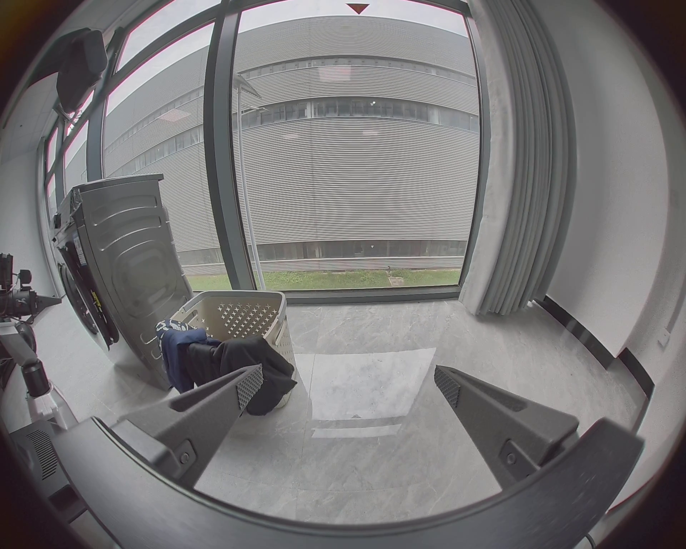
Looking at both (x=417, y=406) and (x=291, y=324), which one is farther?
(x=291, y=324)

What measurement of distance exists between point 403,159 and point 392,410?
1.149m

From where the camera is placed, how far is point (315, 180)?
929 mm

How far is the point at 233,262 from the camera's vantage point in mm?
950

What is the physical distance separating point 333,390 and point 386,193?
0.980 m

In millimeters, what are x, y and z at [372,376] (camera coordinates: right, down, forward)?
(115, 408, 687)

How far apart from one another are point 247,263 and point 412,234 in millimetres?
1037

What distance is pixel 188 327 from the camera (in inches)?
19.19

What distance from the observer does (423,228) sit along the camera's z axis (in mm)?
1050

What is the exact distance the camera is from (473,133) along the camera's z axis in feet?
2.583

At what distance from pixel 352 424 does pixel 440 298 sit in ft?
3.137

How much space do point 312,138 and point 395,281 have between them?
0.974 metres

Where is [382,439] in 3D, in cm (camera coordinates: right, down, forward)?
(12.1, 51.8, 46.3)

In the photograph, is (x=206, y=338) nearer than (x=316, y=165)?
Yes

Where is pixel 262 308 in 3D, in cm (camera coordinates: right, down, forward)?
(-29.3, 12.1, 63.9)

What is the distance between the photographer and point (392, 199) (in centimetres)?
97.7

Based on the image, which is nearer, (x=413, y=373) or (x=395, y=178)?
(x=413, y=373)

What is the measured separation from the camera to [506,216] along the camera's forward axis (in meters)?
0.695

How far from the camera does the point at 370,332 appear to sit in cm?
92.5

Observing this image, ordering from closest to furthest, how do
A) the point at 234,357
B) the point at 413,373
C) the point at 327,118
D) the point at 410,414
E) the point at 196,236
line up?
the point at 234,357 < the point at 410,414 < the point at 413,373 < the point at 327,118 < the point at 196,236

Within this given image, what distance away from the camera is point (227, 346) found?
0.379 metres

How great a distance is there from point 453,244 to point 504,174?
0.530m

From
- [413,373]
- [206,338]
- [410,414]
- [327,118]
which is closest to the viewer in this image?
[206,338]
